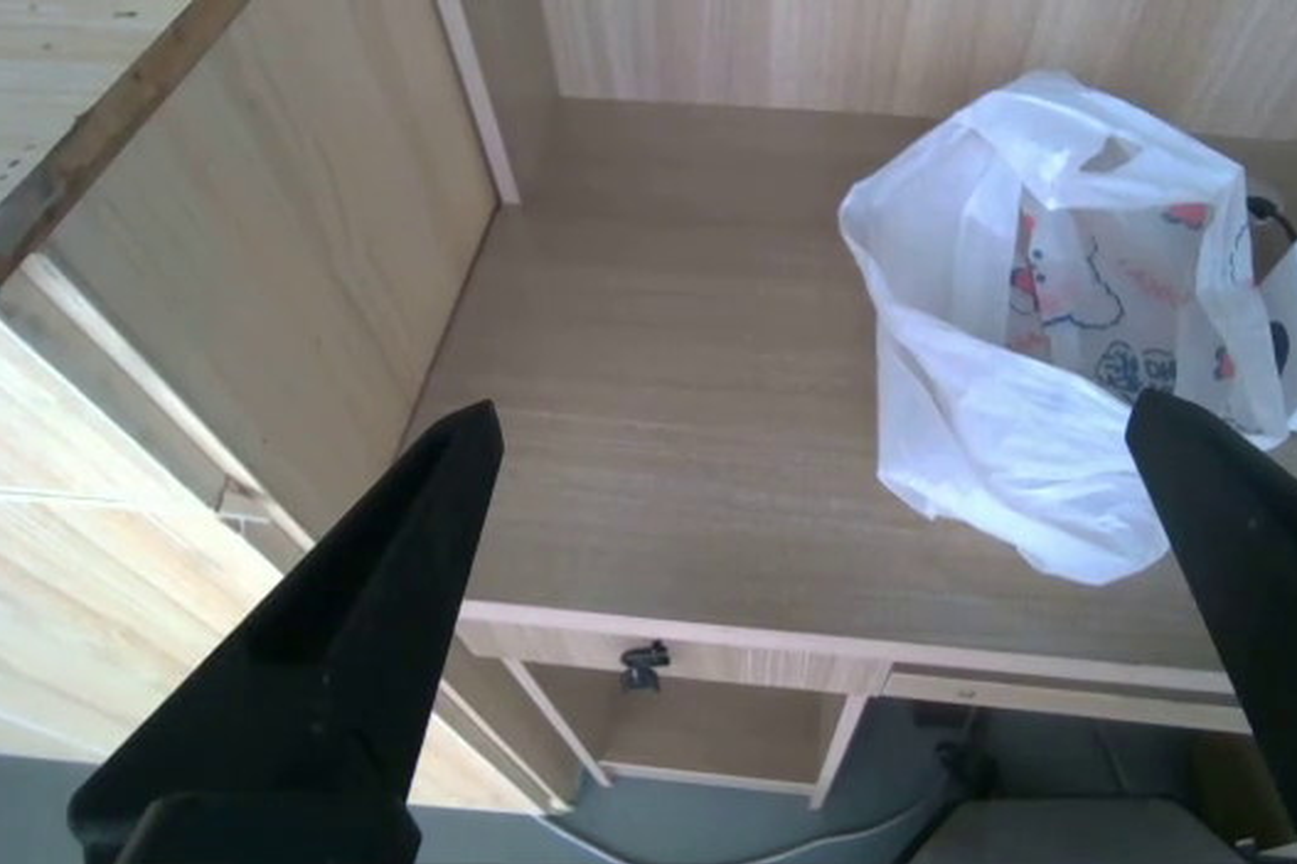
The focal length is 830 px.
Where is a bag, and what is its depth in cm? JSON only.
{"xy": [1044, 232], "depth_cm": 57.9}
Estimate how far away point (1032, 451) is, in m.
0.41
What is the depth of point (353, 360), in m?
0.44
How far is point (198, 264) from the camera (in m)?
0.32
